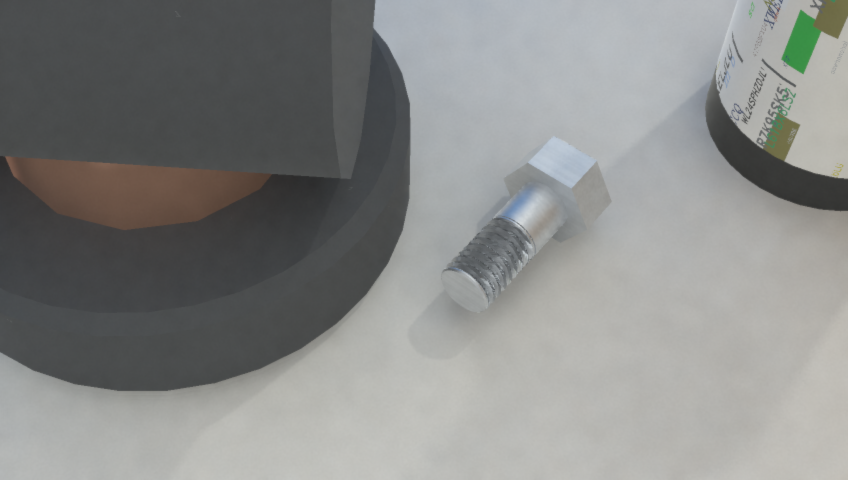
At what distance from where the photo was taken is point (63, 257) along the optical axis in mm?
270

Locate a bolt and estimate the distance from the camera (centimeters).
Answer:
(533,214), 30.0 centimeters

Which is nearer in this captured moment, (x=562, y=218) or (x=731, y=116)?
(x=562, y=218)

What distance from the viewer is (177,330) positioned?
263mm

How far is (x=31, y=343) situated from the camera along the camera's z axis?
0.896 ft

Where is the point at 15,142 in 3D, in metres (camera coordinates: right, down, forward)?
(-0.088, -0.021, 0.238)

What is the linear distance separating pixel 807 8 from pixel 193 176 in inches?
6.29

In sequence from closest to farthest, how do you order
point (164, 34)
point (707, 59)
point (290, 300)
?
point (164, 34) → point (290, 300) → point (707, 59)

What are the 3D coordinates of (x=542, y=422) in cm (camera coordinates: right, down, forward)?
(3.1, 4.7, 28.5)

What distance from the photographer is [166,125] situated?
0.226 m

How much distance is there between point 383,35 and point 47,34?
17.1 centimetres

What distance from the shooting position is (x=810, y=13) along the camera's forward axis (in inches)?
11.10

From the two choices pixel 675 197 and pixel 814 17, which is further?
pixel 675 197

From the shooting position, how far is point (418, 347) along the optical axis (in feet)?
0.977

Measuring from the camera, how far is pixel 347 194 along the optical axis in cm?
28.4

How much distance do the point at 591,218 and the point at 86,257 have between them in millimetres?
134

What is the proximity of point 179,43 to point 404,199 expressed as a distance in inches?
4.31

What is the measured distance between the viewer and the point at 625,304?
307mm
